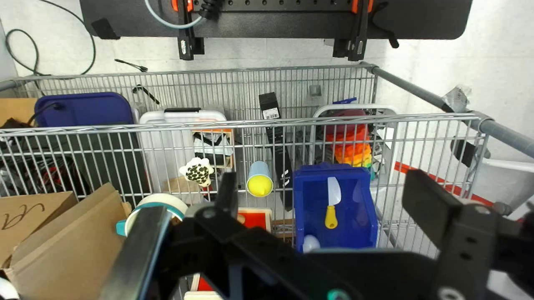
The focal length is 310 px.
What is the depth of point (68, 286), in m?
0.54
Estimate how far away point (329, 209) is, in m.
0.63
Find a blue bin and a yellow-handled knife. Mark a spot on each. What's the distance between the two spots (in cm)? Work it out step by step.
Blue bin: at (355, 233), depth ≈ 60.1 cm
Yellow-handled knife: at (334, 191), depth ≈ 62.4 cm
Difference in the image plane ≈ 8.9 cm
Depth difference = 62.4 - 60.1 = 2.3 cm
Distance = √(difference in the image plane² + depth difference²) = √(8.9² + 2.3²) = 9.2 cm
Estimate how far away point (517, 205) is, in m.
1.54
